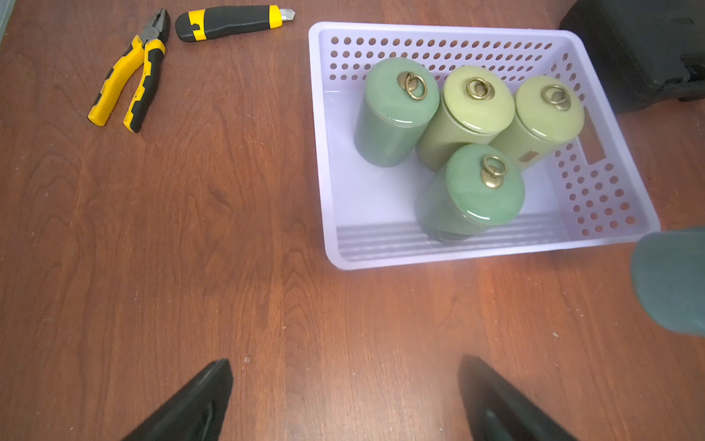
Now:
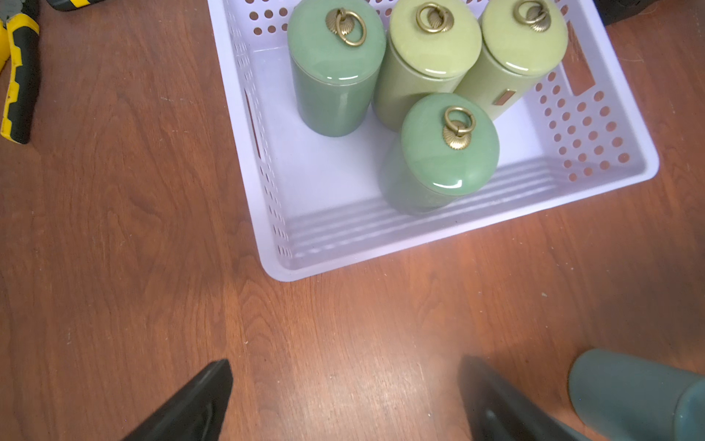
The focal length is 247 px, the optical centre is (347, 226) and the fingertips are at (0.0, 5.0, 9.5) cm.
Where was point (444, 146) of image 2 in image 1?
[481, 184]
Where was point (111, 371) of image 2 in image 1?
[165, 331]
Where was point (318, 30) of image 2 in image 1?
[390, 84]
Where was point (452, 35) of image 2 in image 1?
[492, 102]
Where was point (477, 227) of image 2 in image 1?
[497, 254]
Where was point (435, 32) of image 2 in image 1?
[480, 99]
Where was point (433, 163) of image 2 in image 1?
[470, 196]
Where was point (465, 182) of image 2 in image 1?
[495, 215]
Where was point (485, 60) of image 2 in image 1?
[517, 125]
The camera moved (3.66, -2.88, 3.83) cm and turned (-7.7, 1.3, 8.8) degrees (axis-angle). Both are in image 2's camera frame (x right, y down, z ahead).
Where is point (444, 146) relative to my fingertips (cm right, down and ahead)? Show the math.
Same point in image 1: (481, 184)
Lens distortion: small
Without the rotation = (481, 184) rotated by (7.7, -1.3, -8.8) degrees = (468, 129)
Disparity in x = 468 − 444 = 24 px
Pixels from centre = 468 − 347 = 121 px
Depth = (focal length × move right − pixels from centre × move ahead) ÷ disparity = (247 × 3.66 − 121 × 3.83) ÷ 24 = (904.02 − 463.43) ÷ 24 = 440.59 ÷ 24 = 18.4 cm
Right of the camera ≈ 7.3 cm
Down from the camera ≈ -5.6 cm
Offset = (right, down, depth) − fingertips = (7.3, -5.6, 18.4) − (0.0, 5.0, 9.5) = (7.3, -10.6, 8.9) cm
Between the fingers? no
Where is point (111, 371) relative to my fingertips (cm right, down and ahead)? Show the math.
Same point in image 1: (165, 331)
Lens distortion: small
Without the rotation = (165, 331) rotated by (7.7, -1.3, -8.8) degrees = (181, 321)
Disparity in x = 181 − 111 = 70 px
Pixels from centre = 181 − 347 = -166 px
Depth = (focal length × move right − pixels from centre × move ahead) ÷ disparity = (247 × 3.66 − (-166) × 3.83) ÷ 70 = (904.02 − (-635.78)) ÷ 70 = 1539.8 ÷ 70 = 22.0 cm
Right of the camera ≈ -21.1 cm
Down from the camera ≈ 12.1 cm
Offset = (right, down, depth) − fingertips = (-21.1, 12.1, 22.0) − (0.0, 5.0, 9.5) = (-21.1, 7.1, 12.5) cm
Between the fingers? no
